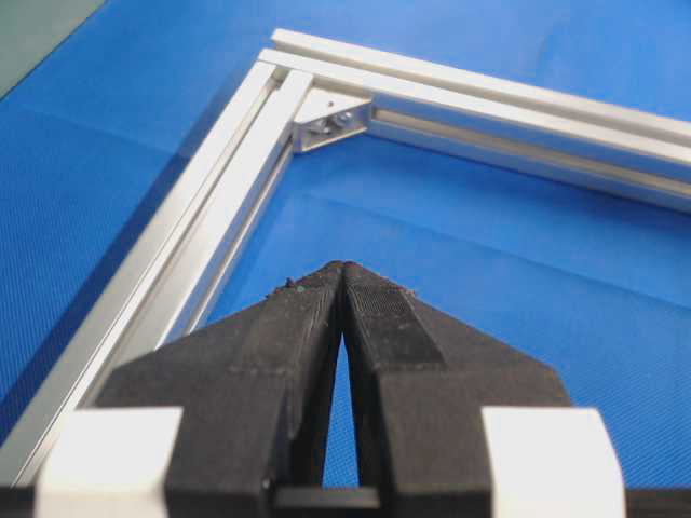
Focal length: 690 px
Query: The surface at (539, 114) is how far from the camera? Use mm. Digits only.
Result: 308
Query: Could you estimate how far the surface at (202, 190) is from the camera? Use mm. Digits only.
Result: 266
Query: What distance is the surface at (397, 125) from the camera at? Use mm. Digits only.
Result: 324
